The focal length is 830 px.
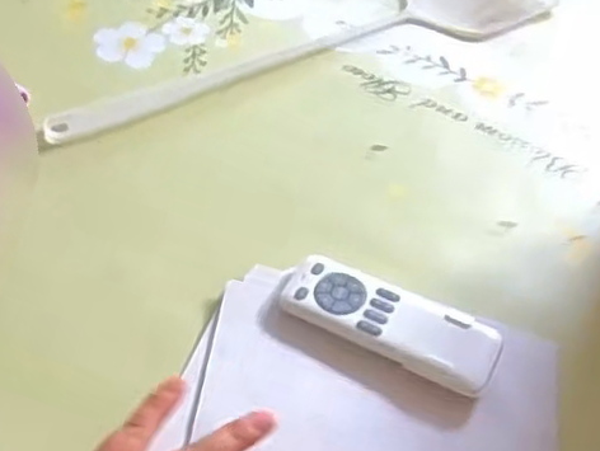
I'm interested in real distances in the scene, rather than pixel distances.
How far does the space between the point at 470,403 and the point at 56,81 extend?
0.383m

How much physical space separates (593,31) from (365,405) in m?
0.425

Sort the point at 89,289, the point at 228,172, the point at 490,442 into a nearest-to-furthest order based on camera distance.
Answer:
1. the point at 490,442
2. the point at 89,289
3. the point at 228,172

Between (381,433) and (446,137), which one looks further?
(446,137)

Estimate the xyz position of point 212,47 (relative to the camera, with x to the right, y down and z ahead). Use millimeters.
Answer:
(-70, -143, 668)

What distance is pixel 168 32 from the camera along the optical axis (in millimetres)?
676

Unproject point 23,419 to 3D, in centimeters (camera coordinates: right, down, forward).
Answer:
(-15.5, 10.9, 45.6)

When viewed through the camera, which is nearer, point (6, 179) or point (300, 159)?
point (6, 179)

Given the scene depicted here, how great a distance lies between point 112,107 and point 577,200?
1.099ft

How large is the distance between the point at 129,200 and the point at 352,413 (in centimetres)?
19.4

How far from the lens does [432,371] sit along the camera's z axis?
1.517ft

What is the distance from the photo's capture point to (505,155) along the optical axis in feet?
2.011

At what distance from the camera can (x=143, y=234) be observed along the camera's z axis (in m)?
0.515

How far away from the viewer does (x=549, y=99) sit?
0.660 meters

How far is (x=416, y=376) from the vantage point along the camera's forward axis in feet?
1.534

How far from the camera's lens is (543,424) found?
454 mm

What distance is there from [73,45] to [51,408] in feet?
1.032

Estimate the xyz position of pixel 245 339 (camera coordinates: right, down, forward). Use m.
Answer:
(-0.031, 0.066, 0.477)

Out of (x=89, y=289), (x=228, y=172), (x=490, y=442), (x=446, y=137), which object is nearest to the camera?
(x=490, y=442)

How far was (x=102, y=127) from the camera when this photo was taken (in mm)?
573

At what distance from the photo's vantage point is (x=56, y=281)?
0.491 m

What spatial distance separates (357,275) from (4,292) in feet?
0.691

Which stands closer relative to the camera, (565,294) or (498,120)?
(565,294)
